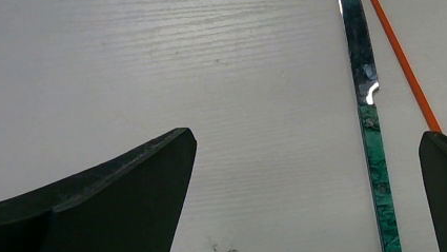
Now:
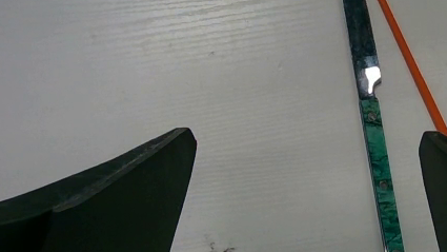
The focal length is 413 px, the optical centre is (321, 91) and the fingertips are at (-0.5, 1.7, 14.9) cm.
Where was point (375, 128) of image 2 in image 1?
[373, 133]
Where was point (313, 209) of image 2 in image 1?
[314, 212]
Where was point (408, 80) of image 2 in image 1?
[405, 88]
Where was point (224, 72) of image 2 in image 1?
[228, 79]
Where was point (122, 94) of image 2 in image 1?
[129, 99]
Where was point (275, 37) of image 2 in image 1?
[277, 46]
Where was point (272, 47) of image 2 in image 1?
[275, 56]
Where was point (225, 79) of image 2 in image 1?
[229, 86]
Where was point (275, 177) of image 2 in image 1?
[276, 181]
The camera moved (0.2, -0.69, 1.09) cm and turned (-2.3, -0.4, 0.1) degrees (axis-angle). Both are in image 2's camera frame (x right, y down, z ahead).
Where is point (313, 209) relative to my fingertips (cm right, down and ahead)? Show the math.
Match in image 1: (314, 212)
Lens distortion: small
With the camera's turn undone = (314, 212) rotated by (2.3, 0.4, -0.1) degrees = (317, 194)
Parallax in y = 194 − 209 = -15 px
Pixels from centre = 194 − 91 = 103 px
Depth = (focal length × move down − pixels from centre × move ahead) / parallax = (413 × (-0.69) − 103 × 1.09) / (-15) = (-284.97 − 112.27) / (-15) = -397.24 / (-15) = 26.5 cm
Right of the camera = (x − centre x) × depth / focal length = (313 − 321) × 26.5 / 413 = -0.5 cm
Down from the camera = (y − centre y) × depth / focal length = (209 − 91) × 26.5 / 413 = 7.6 cm
Offset = (right, down, depth) − fingertips = (-0.5, 7.6, 26.5) − (-0.5, 1.7, 14.9) = (0.0, 5.9, 11.6) cm
If I closed now, would that point be between the fingertips? no
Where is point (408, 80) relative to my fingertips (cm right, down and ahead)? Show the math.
Match in image 1: (405, 88)
Lens distortion: small
With the camera's turn undone = (405, 88) rotated by (2.3, 0.4, -0.1) degrees = (408, 71)
Parallax in y = 71 − 80 = -9 px, too small to triangulate
Depth ≈ 28.3 cm
Right of the camera = (x − centre x) × depth / focal length = (408 − 321) × 28.3 / 413 = 6.0 cm
Down from the camera = (y − centre y) × depth / focal length = (80 − 91) × 28.3 / 413 = -0.8 cm
Offset = (right, down, depth) − fingertips = (6.0, -0.8, 28.3) − (-0.5, 1.7, 14.9) = (6.5, -2.5, 13.4) cm
If I closed now, would that point be between the fingertips? no
